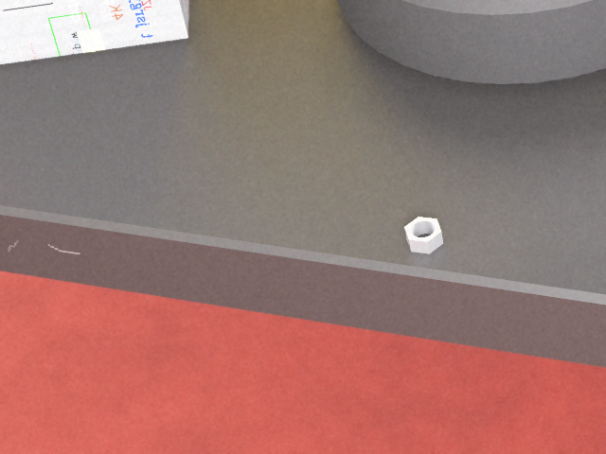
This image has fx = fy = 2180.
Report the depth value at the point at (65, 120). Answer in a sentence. In camera coordinates, the point at (65, 120) has a depth of 0.693 m.
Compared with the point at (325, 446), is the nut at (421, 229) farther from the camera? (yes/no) No.
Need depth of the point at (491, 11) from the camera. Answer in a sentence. Looking through the camera, the point at (491, 11) is about 0.648 m away.
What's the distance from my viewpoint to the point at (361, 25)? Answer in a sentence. From where the picture was taken, the point at (361, 25) is about 0.688 m away.
